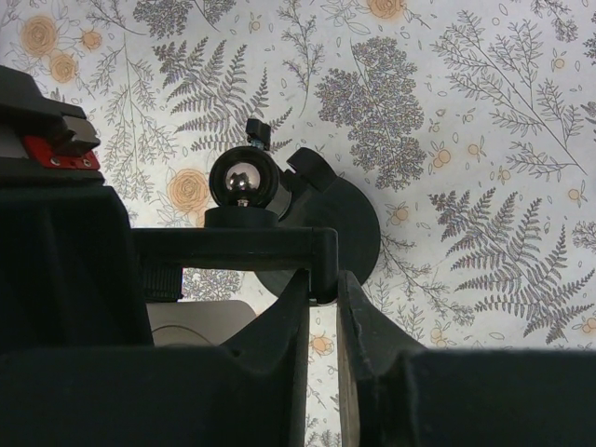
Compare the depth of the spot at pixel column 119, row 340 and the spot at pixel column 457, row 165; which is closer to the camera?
That's the spot at pixel column 119, row 340.
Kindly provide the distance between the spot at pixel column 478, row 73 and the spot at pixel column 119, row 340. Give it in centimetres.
Looks like 33.3 cm.
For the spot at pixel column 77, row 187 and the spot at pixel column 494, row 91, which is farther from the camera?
The spot at pixel column 494, row 91 is further.
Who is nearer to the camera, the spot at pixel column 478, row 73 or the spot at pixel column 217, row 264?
Closer: the spot at pixel column 217, row 264
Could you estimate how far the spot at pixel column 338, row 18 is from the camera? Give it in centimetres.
The depth is 34.9 cm.
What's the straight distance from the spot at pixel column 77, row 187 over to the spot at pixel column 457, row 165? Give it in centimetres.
Around 30.0 cm, point to point.
